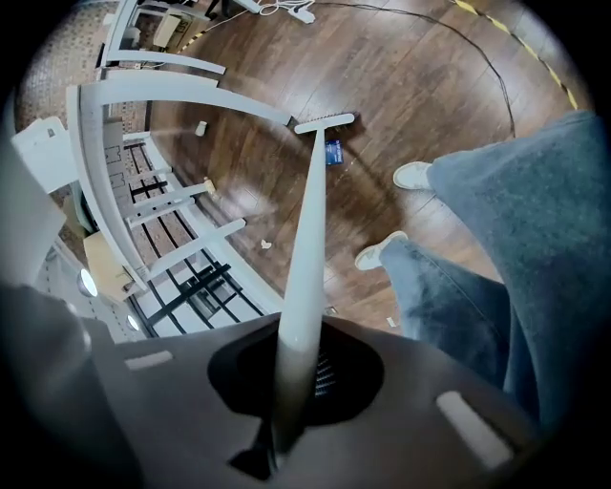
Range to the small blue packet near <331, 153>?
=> 55.6 centimetres
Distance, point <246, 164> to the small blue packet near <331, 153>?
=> 53.0 centimetres
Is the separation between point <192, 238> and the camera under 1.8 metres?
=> yes
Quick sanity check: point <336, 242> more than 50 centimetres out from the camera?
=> yes
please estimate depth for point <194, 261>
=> 580.7 centimetres
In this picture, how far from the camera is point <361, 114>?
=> 43.3 centimetres
